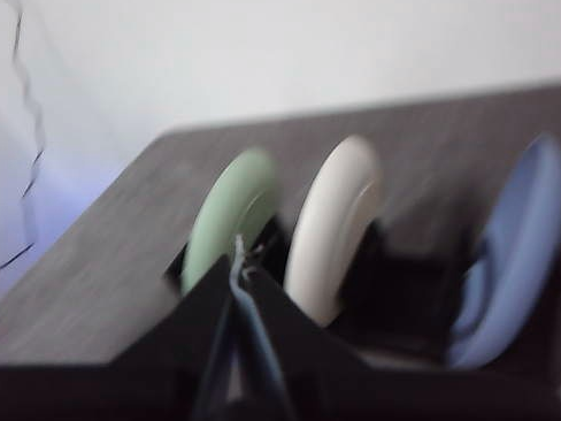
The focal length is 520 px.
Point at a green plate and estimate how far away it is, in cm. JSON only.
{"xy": [230, 206], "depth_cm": 52.6}
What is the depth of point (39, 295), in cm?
88.4
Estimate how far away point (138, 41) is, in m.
1.072
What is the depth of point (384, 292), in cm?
54.9
